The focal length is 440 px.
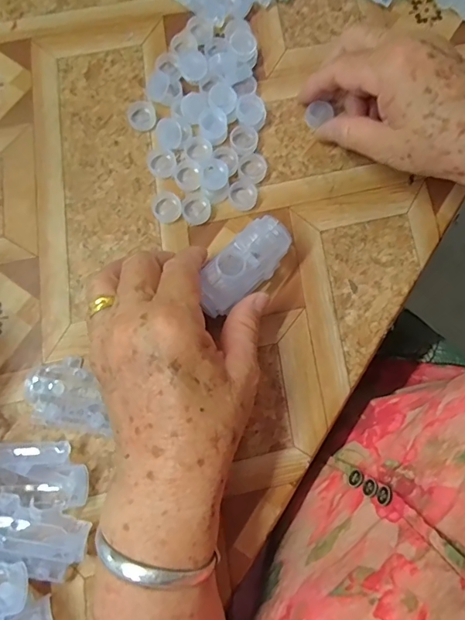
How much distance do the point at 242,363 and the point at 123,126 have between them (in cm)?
20.9

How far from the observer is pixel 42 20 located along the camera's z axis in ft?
1.149

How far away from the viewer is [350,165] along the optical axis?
33.0 centimetres

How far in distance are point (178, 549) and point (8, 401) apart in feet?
0.493

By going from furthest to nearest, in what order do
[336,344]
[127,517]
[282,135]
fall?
[282,135] > [336,344] > [127,517]

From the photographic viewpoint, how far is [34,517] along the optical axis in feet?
0.807

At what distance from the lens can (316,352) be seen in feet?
0.966

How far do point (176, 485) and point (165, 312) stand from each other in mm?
81

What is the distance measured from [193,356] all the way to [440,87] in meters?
0.208

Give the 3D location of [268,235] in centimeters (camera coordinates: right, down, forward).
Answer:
(2.3, -4.6, 27.6)

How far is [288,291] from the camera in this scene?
0.303m

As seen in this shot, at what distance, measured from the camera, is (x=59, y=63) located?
0.342m

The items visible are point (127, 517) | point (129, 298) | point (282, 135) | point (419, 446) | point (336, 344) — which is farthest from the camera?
point (282, 135)

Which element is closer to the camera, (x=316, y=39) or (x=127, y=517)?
(x=127, y=517)

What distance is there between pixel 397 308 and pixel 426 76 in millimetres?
142

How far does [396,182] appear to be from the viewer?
325 mm

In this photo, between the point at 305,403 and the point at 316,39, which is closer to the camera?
the point at 305,403

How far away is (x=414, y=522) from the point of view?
0.753 ft

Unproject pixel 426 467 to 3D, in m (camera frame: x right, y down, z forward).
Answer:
(0.111, 0.090, 0.253)

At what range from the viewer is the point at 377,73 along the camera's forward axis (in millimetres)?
267

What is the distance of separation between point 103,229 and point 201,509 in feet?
0.647

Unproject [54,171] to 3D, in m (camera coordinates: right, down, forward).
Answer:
(-0.128, -0.100, 0.320)
